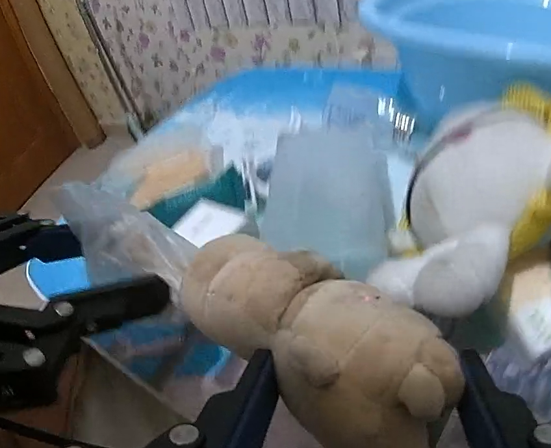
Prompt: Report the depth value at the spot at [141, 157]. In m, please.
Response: The camera is 0.393 m from the spot at [141, 157].

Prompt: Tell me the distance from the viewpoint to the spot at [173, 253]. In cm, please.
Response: It's 16.5 cm away.

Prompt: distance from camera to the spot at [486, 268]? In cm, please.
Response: Looks like 12.0 cm.

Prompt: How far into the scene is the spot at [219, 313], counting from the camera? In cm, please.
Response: Close to 12.9 cm.

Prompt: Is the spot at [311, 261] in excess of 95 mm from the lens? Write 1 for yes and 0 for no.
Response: 1

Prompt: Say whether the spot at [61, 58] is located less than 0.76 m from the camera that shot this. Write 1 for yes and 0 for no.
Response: 0

